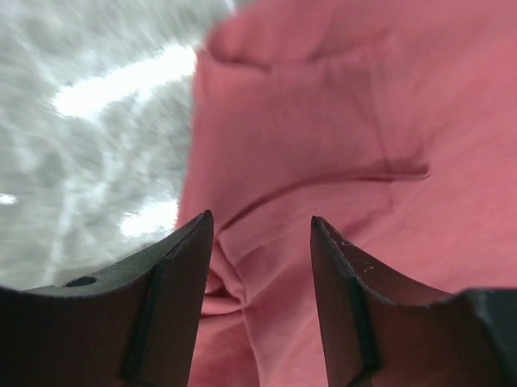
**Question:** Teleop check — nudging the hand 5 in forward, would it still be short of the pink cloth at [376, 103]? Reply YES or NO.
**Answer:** NO

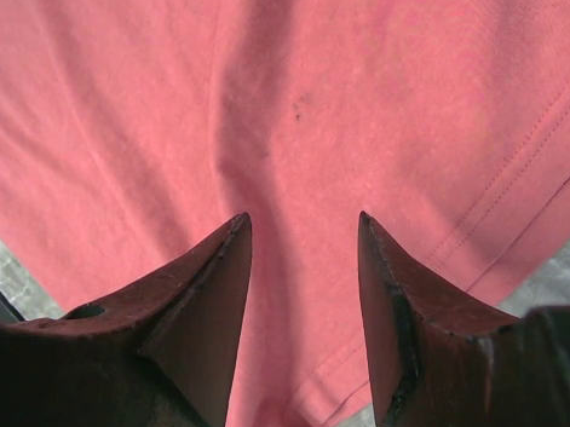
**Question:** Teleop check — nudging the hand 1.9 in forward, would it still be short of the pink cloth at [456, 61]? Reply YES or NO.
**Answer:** YES

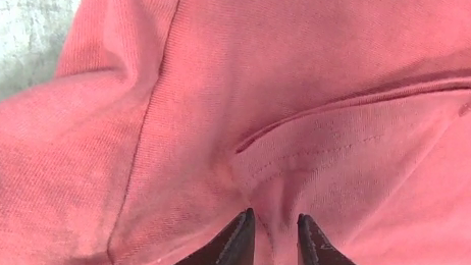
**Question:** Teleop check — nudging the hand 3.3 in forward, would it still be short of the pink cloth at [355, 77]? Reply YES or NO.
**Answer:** NO

